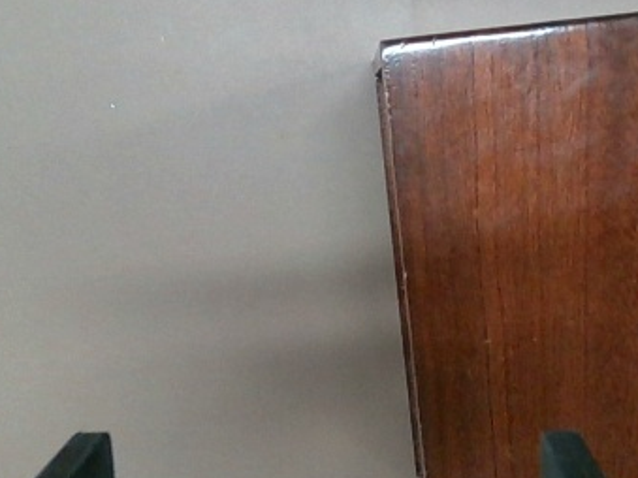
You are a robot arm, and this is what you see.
What's the depth to pixel (181,228)? Use a full sentence. Answer: The distance from the camera to pixel (181,228) comes out to 0.569 m.
Say how far pixel (307,183) is from pixel (160,19). Use a full sentence. Answer: A straight line from pixel (307,183) to pixel (160,19) would be 0.164 m long.
Please tell me the depth of pixel (200,221) as seen from the camera. Use a full sentence. Answer: In this image, the depth of pixel (200,221) is roughly 0.568 m.
